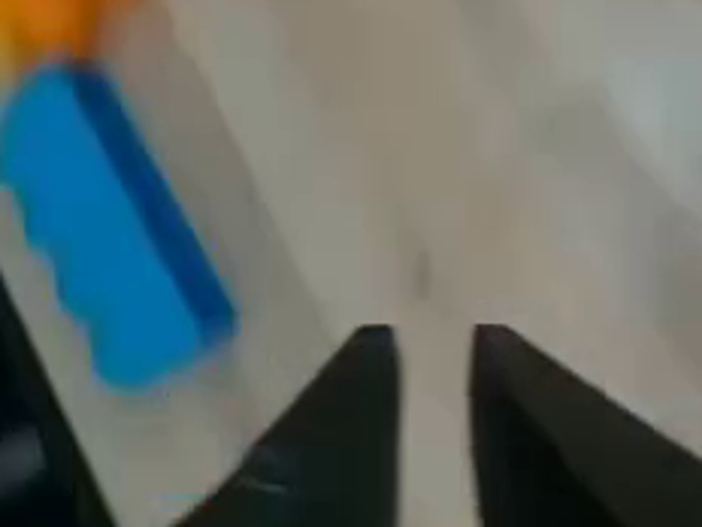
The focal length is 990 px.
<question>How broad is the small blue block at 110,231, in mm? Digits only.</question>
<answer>57</answer>
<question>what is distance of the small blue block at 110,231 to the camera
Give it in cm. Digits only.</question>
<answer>38.9</answer>
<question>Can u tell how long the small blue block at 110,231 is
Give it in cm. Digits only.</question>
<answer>13.2</answer>
